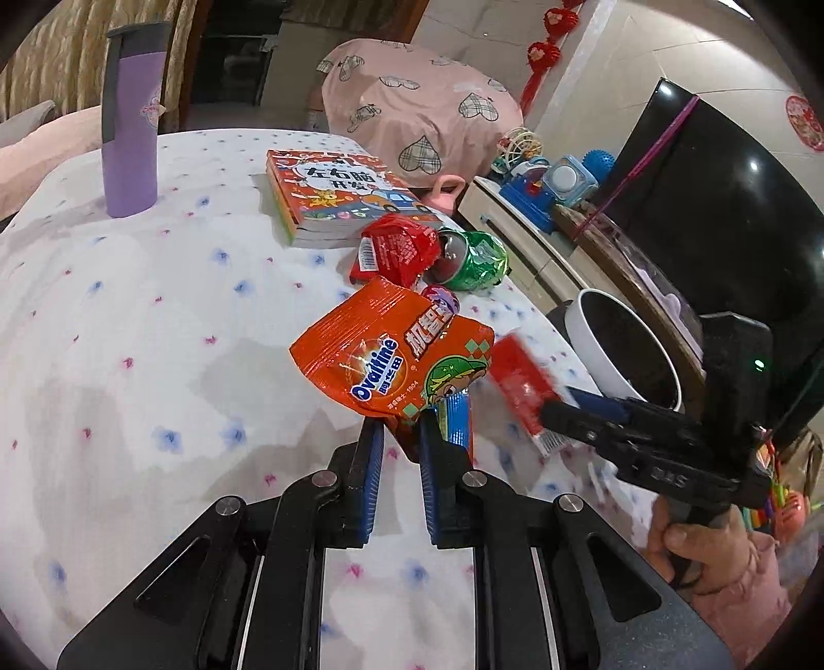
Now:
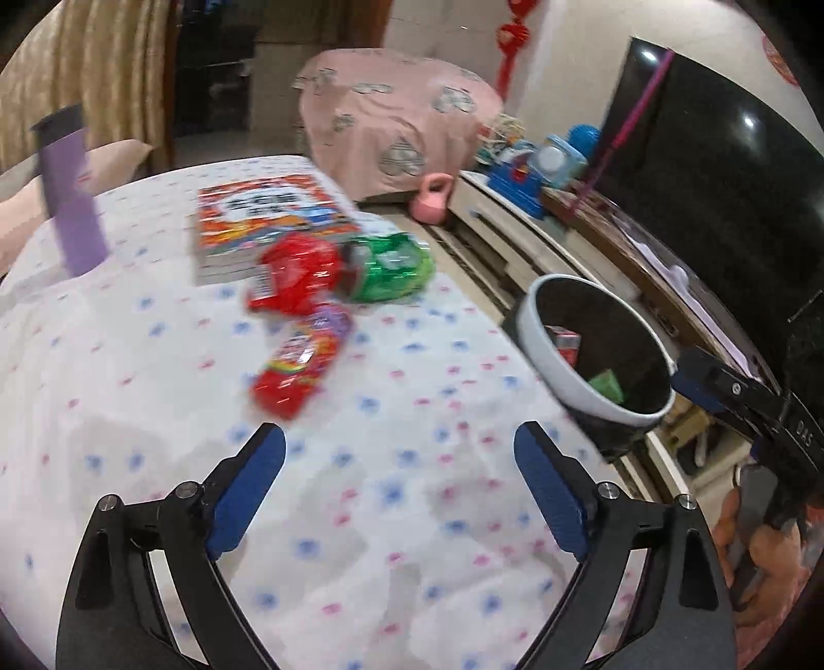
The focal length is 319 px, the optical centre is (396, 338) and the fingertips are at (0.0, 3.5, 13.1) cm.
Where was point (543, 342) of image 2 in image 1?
[595, 345]
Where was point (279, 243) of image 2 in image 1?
[380, 220]
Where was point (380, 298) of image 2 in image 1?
[468, 288]
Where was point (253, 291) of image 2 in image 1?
[358, 262]
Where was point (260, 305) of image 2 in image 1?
[365, 277]
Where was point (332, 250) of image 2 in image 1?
[436, 237]
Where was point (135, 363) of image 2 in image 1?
[217, 321]
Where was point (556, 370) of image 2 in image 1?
[607, 369]
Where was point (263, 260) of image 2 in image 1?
[364, 233]
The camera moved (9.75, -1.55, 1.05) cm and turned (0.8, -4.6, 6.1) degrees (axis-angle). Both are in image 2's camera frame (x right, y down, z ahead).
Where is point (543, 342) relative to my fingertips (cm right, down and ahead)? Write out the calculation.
Match in image 1: (595, 345)
Lens distortion: too large to triangulate
Depth ~ 25.0 cm
Right of the camera ~ 12.5 cm
Down from the camera ~ 0.4 cm
From the fingertips = (right, down, depth) - fingertips = (12.5, 0.4, 25.0) - (0.0, 3.5, 13.1) = (12.5, -3.1, 11.9) cm
If I closed now, would that point be between the fingertips? no
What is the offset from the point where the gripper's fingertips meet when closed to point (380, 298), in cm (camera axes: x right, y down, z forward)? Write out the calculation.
Match in image 1: (468, 288)
Lens distortion: small
Corrected for the turn = (468, 288) rotated by (-0.8, 4.6, -6.1) degrees = (490, 283)
Shift in x = 490 - 380 = 110 px
Pixels from centre = 490 - 396 = 94 px
Depth = (focal length * move right - pixels from centre * move ahead) / shift = (319 * 9.75 - 94 * 1.05) / 110 = (3110.25 - 98.7) / 110 = 3011.55 / 110 = 27.4 cm
Right of the camera = (x - centre x) * depth / focal length = (380 - 396) * 27.4 / 319 = -1.4 cm
Down from the camera = (y - centre y) * depth / focal length = (298 - 338) * 27.4 / 319 = -3.4 cm
From the fingertips = (right, down, depth) - fingertips = (-1.4, -3.4, 27.4) - (0.0, 3.5, 13.1) = (-1.4, -6.9, 14.3) cm
If I closed now, would that point be between the fingertips? no
